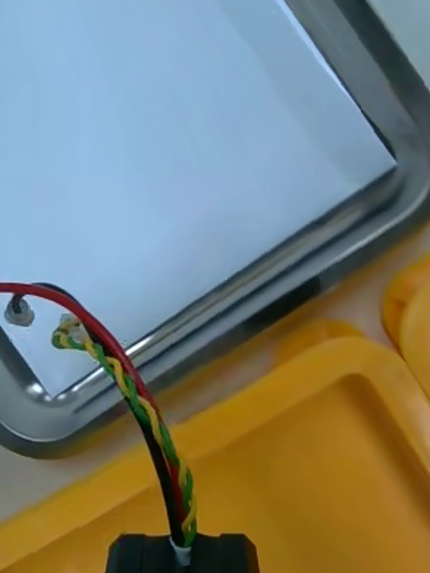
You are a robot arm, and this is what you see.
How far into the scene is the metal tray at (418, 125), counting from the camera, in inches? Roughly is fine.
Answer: 10
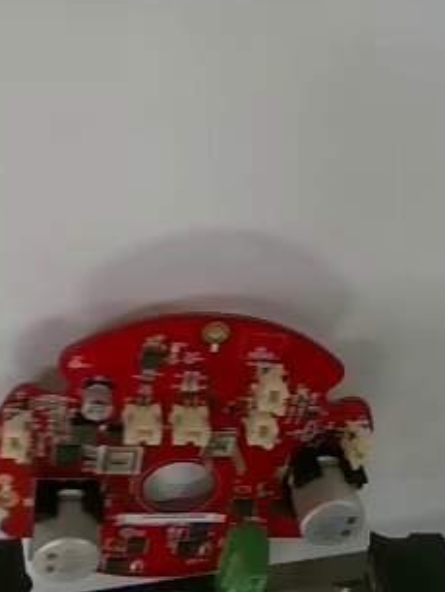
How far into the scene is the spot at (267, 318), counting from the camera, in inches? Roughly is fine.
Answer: 7
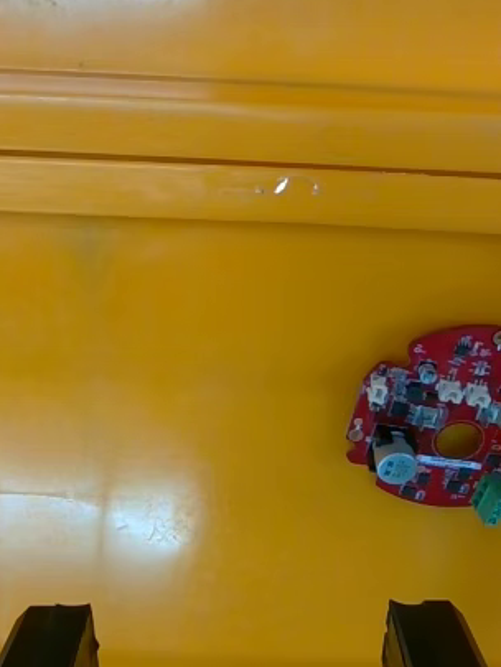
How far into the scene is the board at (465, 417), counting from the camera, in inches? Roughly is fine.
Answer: 10
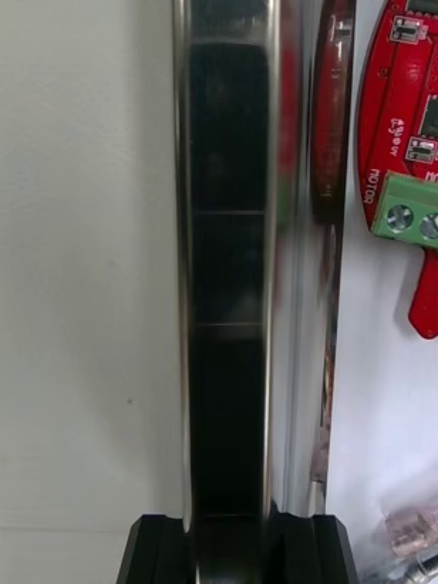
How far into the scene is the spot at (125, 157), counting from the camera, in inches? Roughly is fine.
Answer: 4
